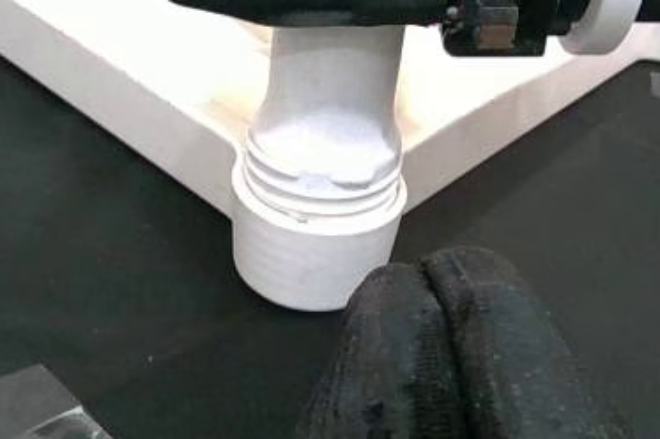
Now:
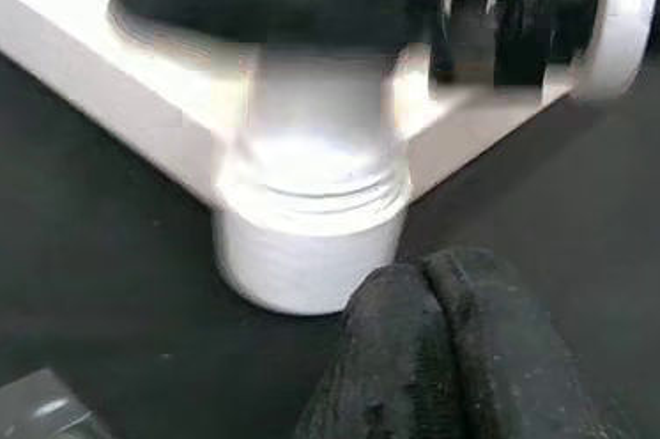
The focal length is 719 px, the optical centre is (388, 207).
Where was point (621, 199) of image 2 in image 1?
[588, 220]
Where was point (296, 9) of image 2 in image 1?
moved
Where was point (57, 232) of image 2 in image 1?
[52, 236]
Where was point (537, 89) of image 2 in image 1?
moved
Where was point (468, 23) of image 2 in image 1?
moved
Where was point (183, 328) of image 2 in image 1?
[170, 327]
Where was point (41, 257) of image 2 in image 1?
[36, 259]
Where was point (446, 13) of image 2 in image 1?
moved
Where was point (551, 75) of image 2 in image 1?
moved
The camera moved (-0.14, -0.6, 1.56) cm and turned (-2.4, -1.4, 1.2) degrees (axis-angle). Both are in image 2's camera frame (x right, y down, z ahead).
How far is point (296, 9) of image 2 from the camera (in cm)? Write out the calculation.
Match in image 1: it moved, so can't triangulate
Estimated depth ≈ 14.5 cm
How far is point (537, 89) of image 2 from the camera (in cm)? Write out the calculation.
Match in image 1: it moved, so can't triangulate
Estimated depth ≈ 16.4 cm
